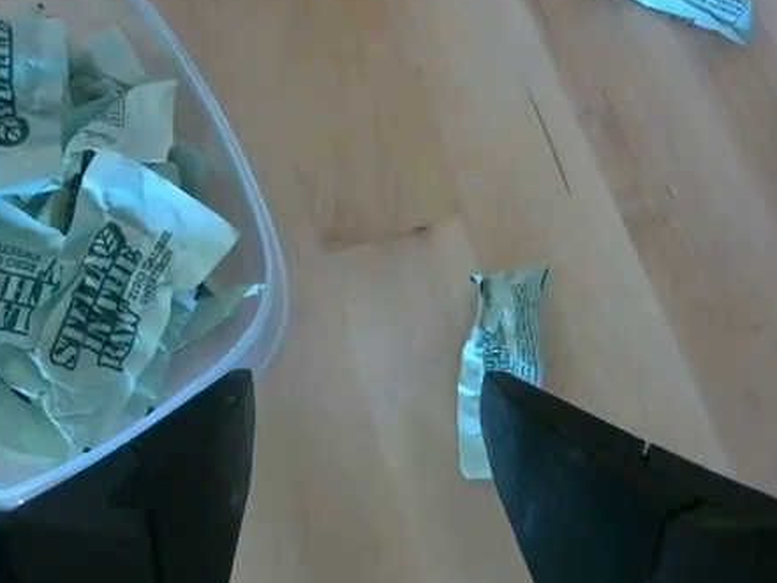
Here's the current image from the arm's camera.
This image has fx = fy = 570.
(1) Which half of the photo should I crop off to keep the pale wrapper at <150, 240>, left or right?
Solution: right
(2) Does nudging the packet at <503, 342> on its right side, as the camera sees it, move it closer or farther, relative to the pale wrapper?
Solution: closer
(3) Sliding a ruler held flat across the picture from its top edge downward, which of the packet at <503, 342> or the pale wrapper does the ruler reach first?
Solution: the pale wrapper
